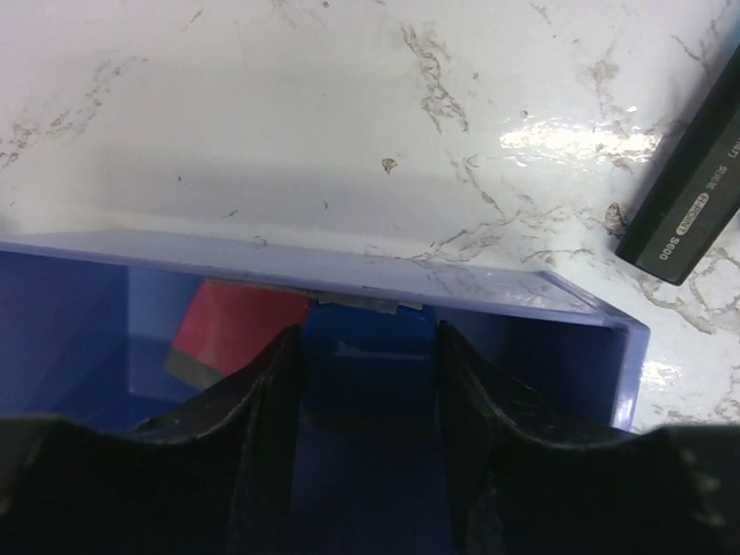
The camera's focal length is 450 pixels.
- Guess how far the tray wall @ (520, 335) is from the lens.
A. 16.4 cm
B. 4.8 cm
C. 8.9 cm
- A
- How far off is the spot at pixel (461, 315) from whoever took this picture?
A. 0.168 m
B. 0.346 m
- A
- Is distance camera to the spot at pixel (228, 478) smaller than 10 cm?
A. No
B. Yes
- B
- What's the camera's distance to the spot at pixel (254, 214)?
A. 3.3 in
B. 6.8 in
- B
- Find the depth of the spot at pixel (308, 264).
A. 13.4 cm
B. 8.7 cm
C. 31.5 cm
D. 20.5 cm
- A
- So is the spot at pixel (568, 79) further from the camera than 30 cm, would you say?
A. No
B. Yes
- A
